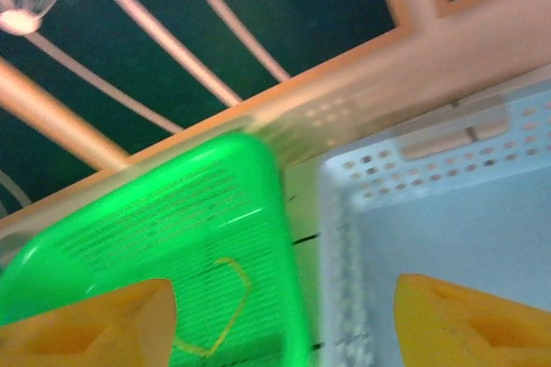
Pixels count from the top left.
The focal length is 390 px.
the light blue basket at [486, 214] sideways distance from gripper: Right 7 inches
end effector advance needed to reach the green basket at [209, 206]: 12 inches
hand lateral shift for the green basket at [209, 206]: Left 3 inches
fingertip plane to the light blue basket at [486, 214]: 7 inches
